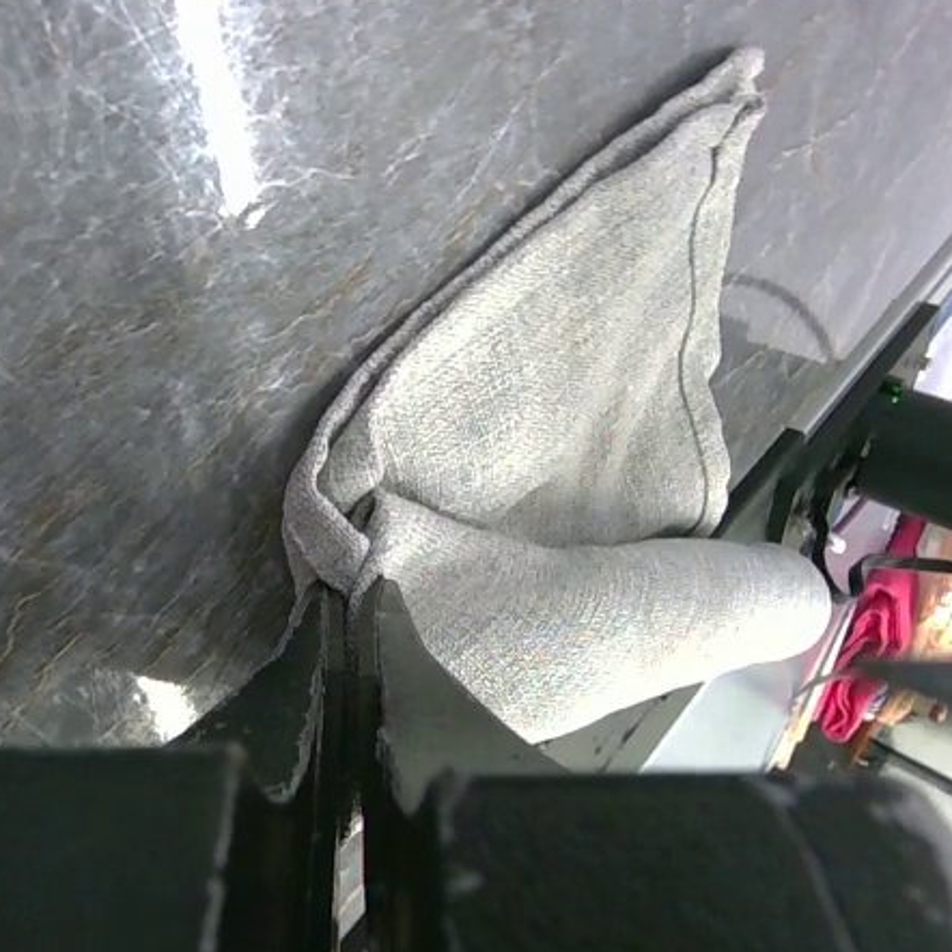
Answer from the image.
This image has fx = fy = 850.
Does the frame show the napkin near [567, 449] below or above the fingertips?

above

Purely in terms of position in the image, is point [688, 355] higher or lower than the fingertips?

higher

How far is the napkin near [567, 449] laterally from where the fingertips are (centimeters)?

right: 5.0 cm

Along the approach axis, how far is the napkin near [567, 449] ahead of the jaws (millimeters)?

55 mm

